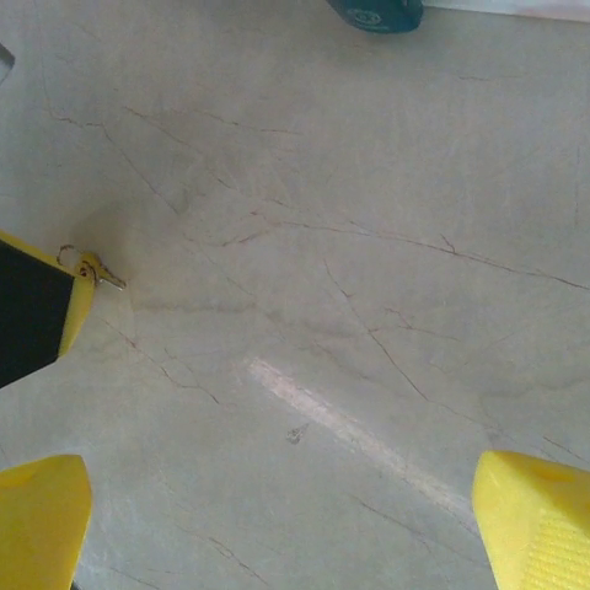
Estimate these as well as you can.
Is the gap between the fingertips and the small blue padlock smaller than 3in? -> no
